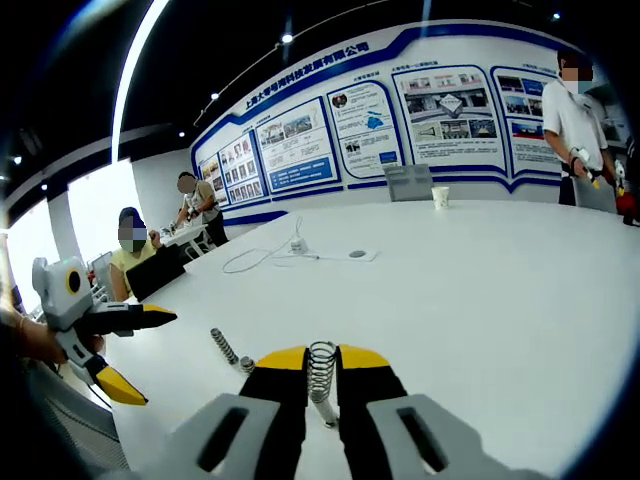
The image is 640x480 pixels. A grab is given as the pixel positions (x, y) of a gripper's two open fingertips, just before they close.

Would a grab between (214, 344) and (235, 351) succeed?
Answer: Yes

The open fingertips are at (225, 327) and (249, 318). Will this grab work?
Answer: No

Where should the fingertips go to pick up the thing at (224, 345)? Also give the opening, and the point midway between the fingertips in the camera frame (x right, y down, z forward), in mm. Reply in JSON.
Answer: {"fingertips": [[213, 351], [236, 343]], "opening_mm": 37, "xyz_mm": [-130, 131, 232]}

